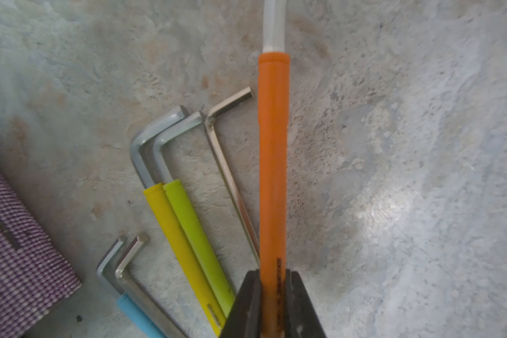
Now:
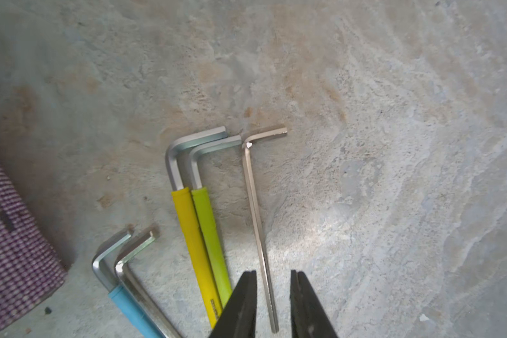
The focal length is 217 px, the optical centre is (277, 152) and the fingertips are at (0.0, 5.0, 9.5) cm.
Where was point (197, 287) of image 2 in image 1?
[193, 291]
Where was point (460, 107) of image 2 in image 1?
out of view
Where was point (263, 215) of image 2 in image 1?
[249, 201]
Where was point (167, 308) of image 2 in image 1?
[174, 314]
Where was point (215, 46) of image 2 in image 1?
[154, 17]
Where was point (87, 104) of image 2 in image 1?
[61, 119]
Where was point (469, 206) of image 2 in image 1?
out of view
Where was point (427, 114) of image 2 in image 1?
[463, 4]
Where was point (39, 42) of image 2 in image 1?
[15, 72]
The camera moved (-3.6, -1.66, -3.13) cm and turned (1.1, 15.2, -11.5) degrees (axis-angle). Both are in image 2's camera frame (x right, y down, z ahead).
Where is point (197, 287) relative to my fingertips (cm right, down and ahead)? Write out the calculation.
Same point in image 1: (193, 291)
Lens distortion: small
Corrected for the turn = (193, 291) rotated by (-1.1, -15.2, 11.5) degrees = (82, 293)
Shift in x = 82 − 197 = -115 px
Pixels from centre = 82 − 277 = -195 px
Depth = (focal length × move right − pixels from centre × move ahead) ÷ shift = (217 × (-3.6) − (-195) × (-3.13)) ÷ (-115) = (-781.2 − 610.35) ÷ (-115) = -1391.55 ÷ (-115) = 12.1 cm
Right of the camera ≈ -4.5 cm
Down from the camera ≈ 7.1 cm
From the fingertips = (right, down, depth) − fingertips = (-4.5, 7.1, 12.1) − (0.0, 5.0, 9.5) = (-4.5, 2.1, 2.6) cm
Between the fingers? no
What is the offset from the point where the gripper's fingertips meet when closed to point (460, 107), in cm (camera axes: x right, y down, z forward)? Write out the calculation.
Same point in image 1: out of view, so can't triangulate
Estimated depth ≈ 13.2 cm
Right of the camera = (x − centre x) × depth ÷ focal length = (460 − 277) × 13.2 ÷ 217 = 11.1 cm
Down from the camera = (y − centre y) × depth ÷ focal length = (107 − 152) × 13.2 ÷ 217 = -2.7 cm
From the fingertips = (right, down, depth) − fingertips = (11.1, -2.7, 13.2) − (0.0, 5.0, 9.5) = (11.1, -7.7, 3.7) cm
Between the fingers? no
